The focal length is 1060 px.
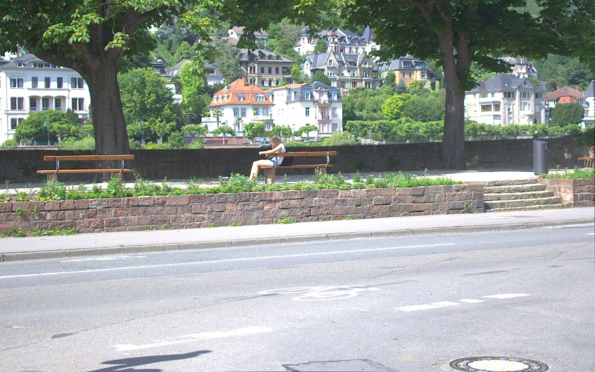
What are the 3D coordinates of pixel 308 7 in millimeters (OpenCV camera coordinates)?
(326, -4446, 27279)

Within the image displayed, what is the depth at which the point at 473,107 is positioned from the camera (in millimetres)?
34521

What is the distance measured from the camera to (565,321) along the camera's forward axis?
9520mm

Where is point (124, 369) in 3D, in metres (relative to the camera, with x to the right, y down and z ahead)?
(-1.24, 1.34, 7.68)

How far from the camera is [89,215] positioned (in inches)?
798

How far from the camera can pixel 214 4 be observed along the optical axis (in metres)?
24.7

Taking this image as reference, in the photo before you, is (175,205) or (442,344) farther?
(175,205)

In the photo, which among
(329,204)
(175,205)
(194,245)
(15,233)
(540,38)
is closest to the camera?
(194,245)

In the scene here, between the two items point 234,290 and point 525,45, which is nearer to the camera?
point 234,290

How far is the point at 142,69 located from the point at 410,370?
25.6 metres

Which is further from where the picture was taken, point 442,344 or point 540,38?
point 540,38

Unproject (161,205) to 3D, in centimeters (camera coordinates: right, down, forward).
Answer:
(-265, 46, 2103)

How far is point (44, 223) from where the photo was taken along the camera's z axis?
19860mm

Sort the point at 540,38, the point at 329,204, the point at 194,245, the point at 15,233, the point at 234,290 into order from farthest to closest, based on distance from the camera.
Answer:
the point at 540,38 → the point at 329,204 → the point at 15,233 → the point at 194,245 → the point at 234,290

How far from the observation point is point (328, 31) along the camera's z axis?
28.3m

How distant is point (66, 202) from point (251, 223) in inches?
158

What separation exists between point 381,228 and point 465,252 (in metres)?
5.58

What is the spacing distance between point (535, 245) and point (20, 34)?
14.7m

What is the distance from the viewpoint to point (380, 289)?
1165cm

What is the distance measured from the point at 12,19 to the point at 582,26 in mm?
18429

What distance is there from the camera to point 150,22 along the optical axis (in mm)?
28664

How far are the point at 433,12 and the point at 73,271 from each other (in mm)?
22071

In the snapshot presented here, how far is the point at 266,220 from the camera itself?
22.2 metres
